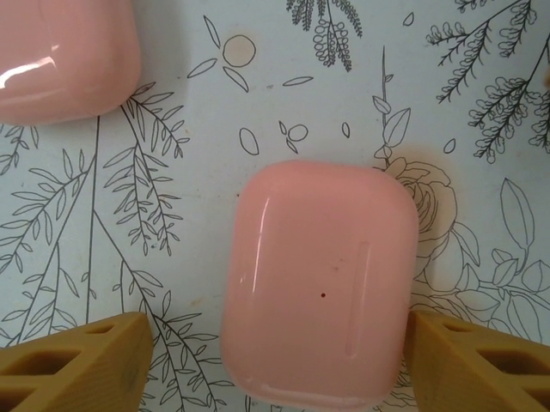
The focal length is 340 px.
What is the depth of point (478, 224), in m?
0.096
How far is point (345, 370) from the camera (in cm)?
7.5
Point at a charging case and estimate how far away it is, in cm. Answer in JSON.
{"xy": [320, 283], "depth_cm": 7.4}
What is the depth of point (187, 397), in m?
0.096
